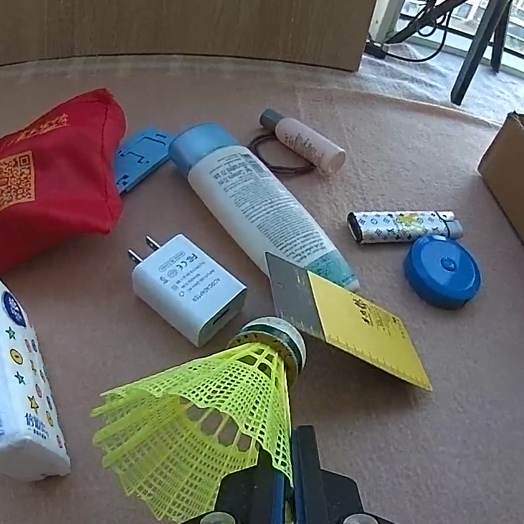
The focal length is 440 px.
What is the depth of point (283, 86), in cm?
34.7
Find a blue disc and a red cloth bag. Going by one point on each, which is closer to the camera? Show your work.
Blue disc: at (441, 269), depth ≈ 25.0 cm
Red cloth bag: at (43, 188), depth ≈ 18.7 cm
Comparison: 18.7 < 25.0
Answer: red cloth bag
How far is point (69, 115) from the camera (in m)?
0.206
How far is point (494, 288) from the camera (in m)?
0.271
